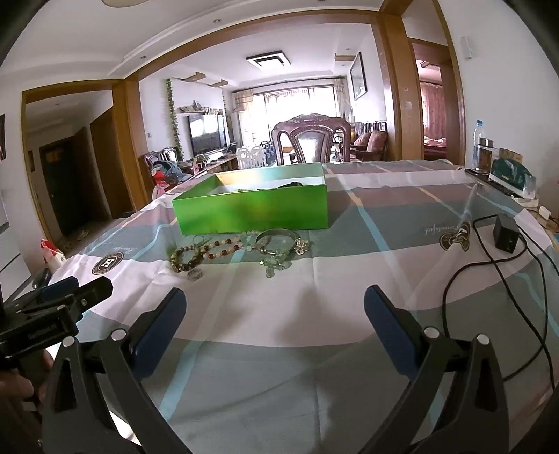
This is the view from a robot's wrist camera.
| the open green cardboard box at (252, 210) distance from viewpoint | 13 inches |
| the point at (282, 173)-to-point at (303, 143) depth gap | 25 inches |
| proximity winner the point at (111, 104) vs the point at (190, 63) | The point at (111, 104) |
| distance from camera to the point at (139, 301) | 9 inches |
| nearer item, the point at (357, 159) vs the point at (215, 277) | The point at (215, 277) |
